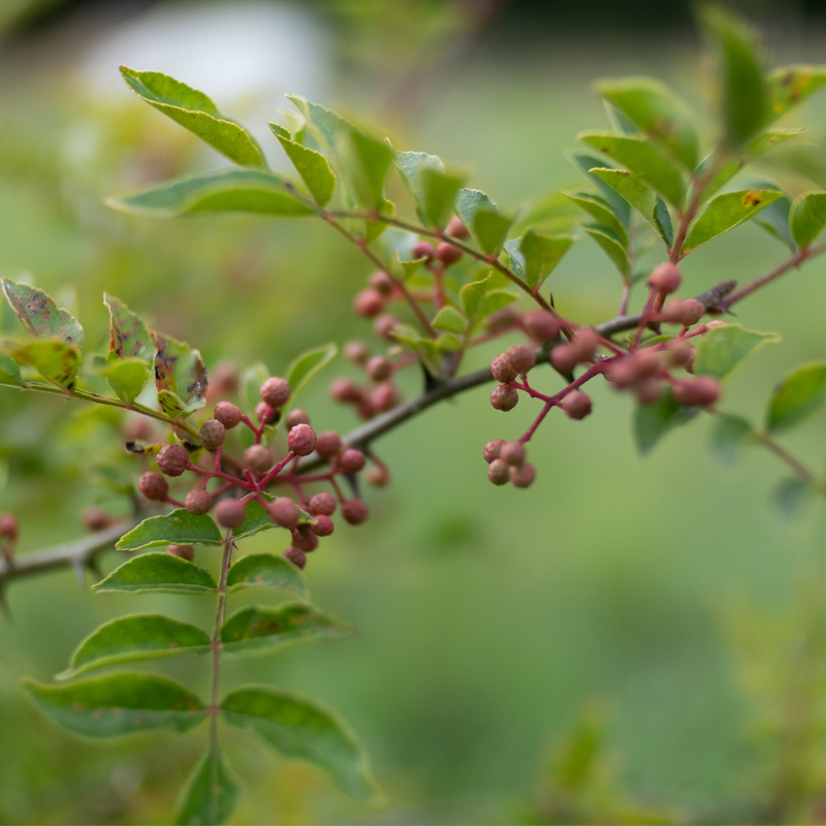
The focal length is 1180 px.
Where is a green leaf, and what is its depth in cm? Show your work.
Pixel: (216, 195)
Edge pixels: (106, 199), (309, 205)
Size in the image = √((309 - 106)² + (205 - 199)²) = 203 px
Real size ≈ 3.0 cm
Distance from the camera = focal length × real size / size in the image = 1180 × 3.0 / 203 = 17.4 cm
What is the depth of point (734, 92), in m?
0.16
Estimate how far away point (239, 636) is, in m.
0.22
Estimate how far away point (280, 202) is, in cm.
18.6
